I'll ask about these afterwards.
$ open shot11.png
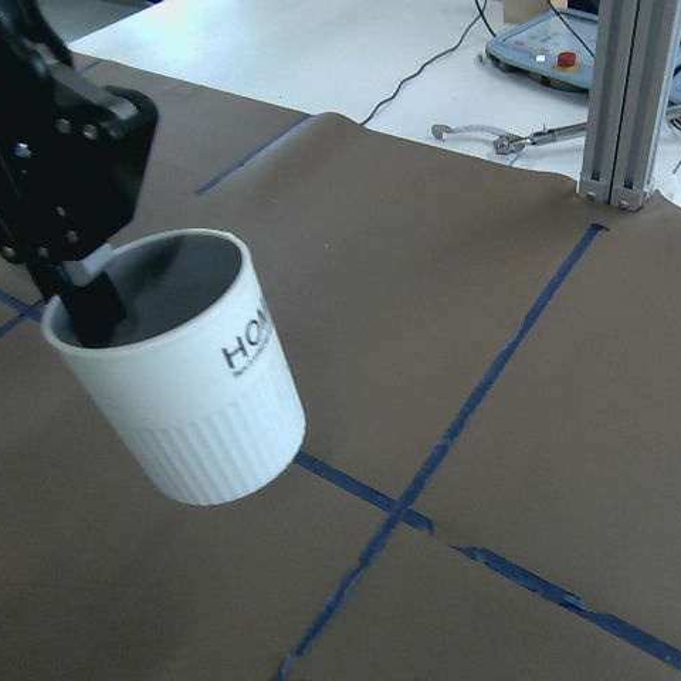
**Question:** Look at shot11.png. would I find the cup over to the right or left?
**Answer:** left

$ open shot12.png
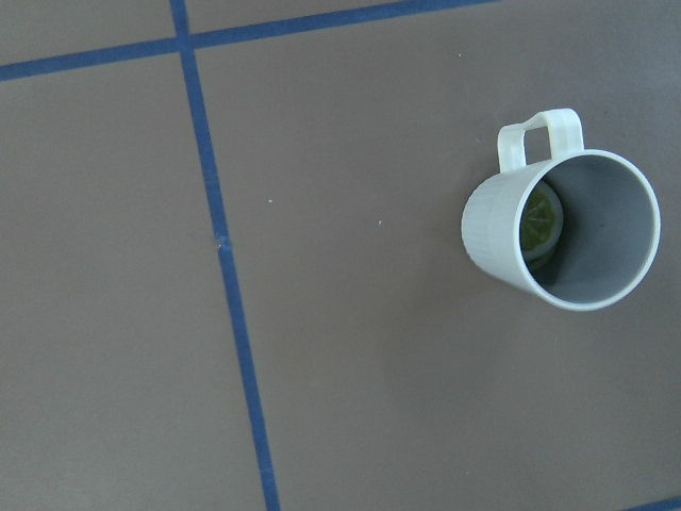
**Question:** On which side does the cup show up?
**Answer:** right

